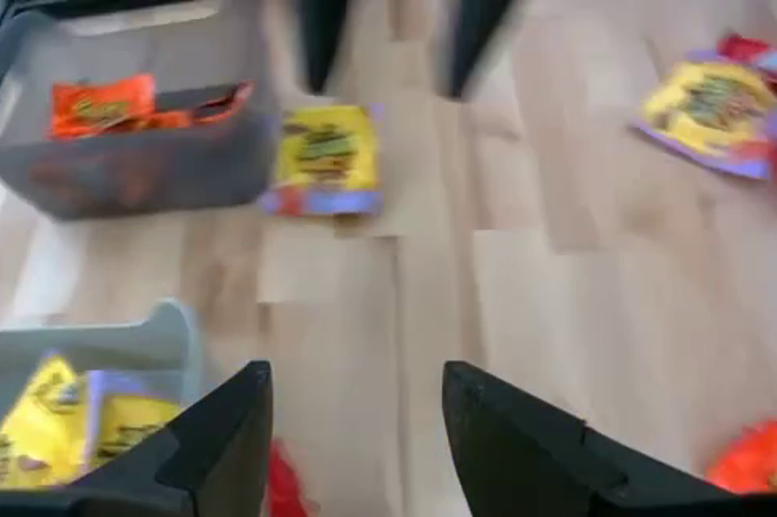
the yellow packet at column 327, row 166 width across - 67 mm
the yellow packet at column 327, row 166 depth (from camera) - 340 mm
